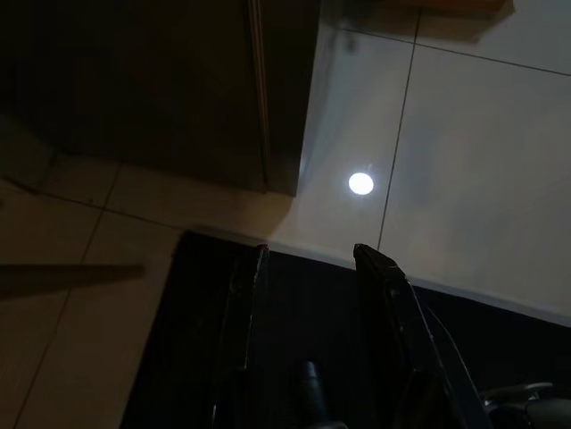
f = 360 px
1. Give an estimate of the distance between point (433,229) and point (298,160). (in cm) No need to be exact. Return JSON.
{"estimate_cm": 41}
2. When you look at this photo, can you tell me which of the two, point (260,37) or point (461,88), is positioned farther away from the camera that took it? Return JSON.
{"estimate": "point (461,88)"}
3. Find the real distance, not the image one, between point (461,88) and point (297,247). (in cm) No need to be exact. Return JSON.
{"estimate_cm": 57}
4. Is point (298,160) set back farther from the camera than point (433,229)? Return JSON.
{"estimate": false}
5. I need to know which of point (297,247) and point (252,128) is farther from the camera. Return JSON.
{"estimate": "point (297,247)"}
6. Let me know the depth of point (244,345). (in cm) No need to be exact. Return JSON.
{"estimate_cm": 7}
